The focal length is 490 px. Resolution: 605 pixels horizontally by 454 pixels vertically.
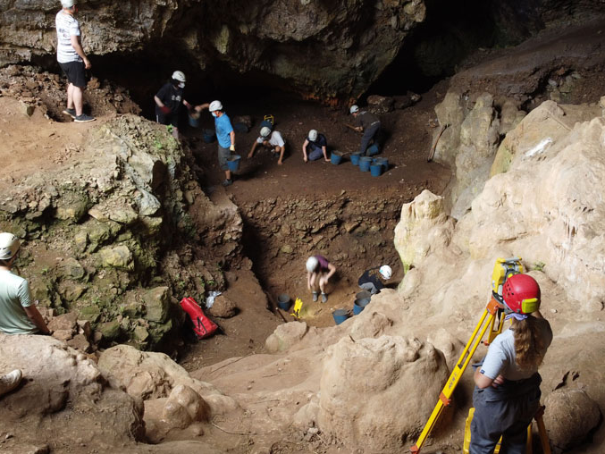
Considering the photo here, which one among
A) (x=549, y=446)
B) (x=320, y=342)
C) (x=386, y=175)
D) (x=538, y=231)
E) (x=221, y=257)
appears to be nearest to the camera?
(x=549, y=446)

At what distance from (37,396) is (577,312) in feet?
14.2

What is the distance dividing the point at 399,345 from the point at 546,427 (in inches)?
43.7

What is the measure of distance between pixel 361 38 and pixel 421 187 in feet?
12.4

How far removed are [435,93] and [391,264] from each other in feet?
16.0

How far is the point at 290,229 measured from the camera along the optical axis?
10458mm

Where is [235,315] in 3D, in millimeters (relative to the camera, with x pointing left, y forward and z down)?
(1122, 8170, 1487)

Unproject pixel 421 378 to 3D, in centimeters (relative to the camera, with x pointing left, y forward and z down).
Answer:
(-91, 377, 116)

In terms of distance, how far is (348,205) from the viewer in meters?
10.6

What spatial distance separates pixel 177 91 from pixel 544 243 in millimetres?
7180

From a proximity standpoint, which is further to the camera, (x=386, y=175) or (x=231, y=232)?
(x=386, y=175)

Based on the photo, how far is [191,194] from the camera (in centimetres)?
878

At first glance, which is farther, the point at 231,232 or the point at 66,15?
the point at 231,232

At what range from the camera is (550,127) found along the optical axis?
6.78 meters

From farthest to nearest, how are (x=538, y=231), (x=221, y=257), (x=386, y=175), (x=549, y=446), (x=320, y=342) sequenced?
1. (x=386, y=175)
2. (x=221, y=257)
3. (x=320, y=342)
4. (x=538, y=231)
5. (x=549, y=446)

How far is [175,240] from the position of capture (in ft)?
27.4

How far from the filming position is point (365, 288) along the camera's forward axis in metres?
8.71

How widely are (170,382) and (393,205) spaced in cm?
699

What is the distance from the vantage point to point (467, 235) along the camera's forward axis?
6062 mm

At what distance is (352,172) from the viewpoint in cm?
1115

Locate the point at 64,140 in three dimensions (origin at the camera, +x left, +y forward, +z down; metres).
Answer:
(3.75, 7.66, -1.36)

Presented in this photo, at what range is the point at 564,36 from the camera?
37.0 ft

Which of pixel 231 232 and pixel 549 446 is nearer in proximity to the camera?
pixel 549 446
